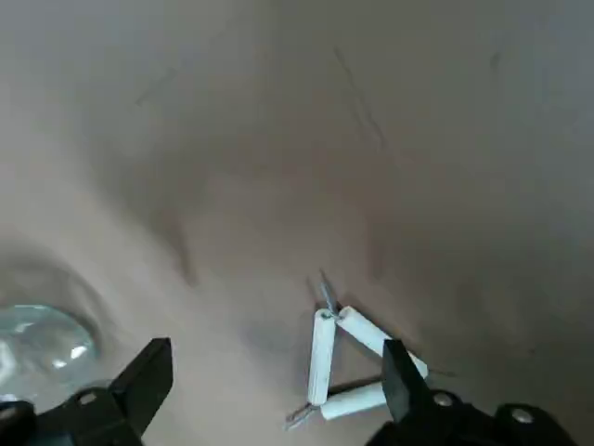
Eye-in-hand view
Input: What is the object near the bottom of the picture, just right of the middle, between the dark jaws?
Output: It is a clay triangle, with white tubes joined by twisted wire.
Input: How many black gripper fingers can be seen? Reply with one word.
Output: Two
Input: Fingertips: closer than 3 cm to the clay triangle at pixel column 339, row 367? Return a boolean.
Output: false
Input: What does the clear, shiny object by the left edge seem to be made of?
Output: Clear glass or plastic
Input: Check whether the spot at pixel column 37, row 339 lies right of the TCP. Return a boolean.
Output: false
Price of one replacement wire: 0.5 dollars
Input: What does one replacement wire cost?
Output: 0.5 dollars
